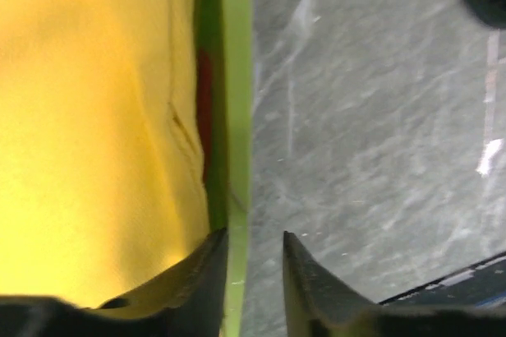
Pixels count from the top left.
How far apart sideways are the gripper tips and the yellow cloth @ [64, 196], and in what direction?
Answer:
0.102 m to the left.
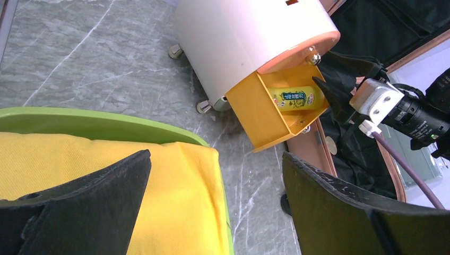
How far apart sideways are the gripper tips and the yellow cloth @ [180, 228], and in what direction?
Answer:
0.044 m to the left.
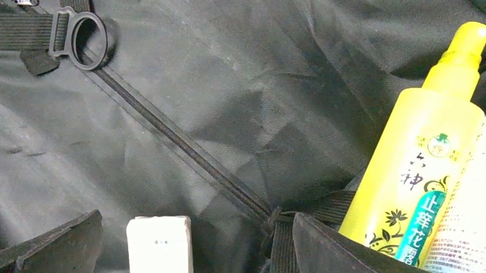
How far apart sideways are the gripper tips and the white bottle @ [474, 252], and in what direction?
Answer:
0.128 m to the right.
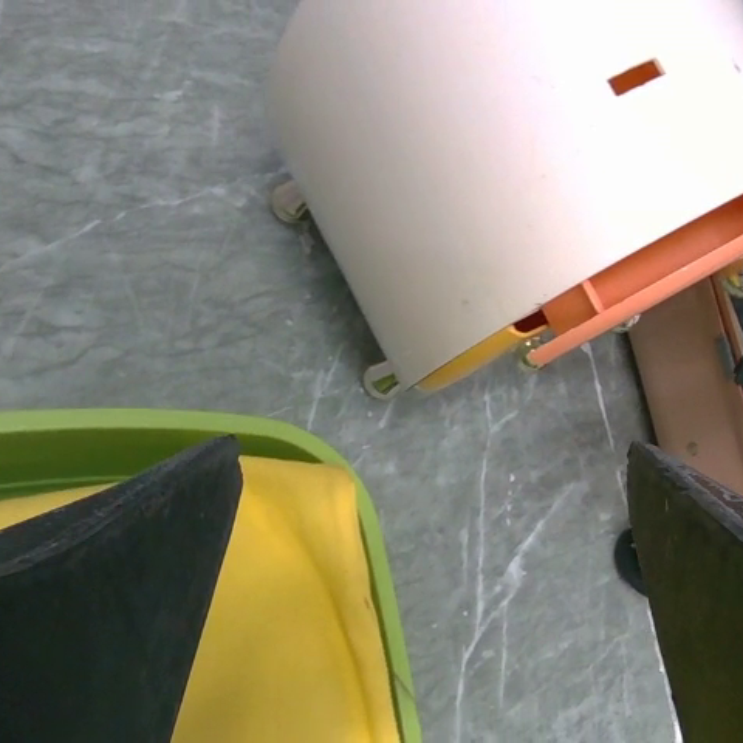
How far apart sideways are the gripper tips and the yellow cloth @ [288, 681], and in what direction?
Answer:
0.063 m to the left.
